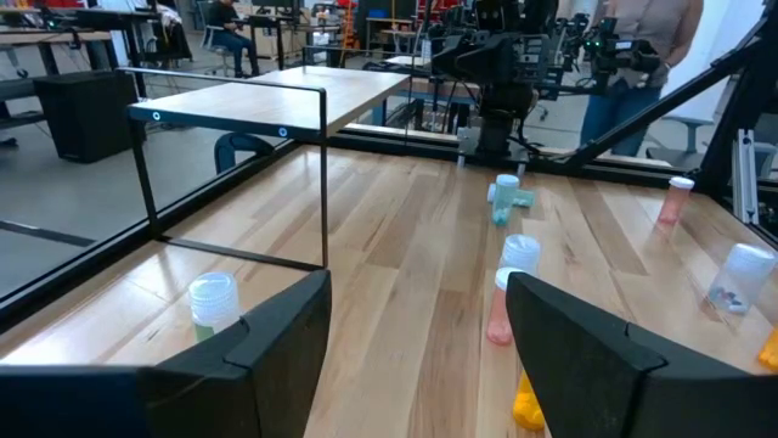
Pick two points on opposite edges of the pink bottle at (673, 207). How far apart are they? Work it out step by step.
Actual size ≈ 6.7 cm
Opposite edges: (668, 225), (683, 178)
Size in the image = √((683 - 668)² + (225 - 178)²) = 49 px
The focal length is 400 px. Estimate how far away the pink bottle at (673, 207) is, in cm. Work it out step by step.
Distance from the camera = focal length × actual size / size in the image = 400 × 6.7 / 49 = 54.7 cm
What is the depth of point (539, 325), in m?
0.088
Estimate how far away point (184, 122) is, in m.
0.359
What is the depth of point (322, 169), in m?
0.354
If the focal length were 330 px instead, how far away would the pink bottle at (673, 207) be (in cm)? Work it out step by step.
Distance from the camera = focal length × actual size / size in the image = 330 × 6.7 / 49 = 45.1 cm
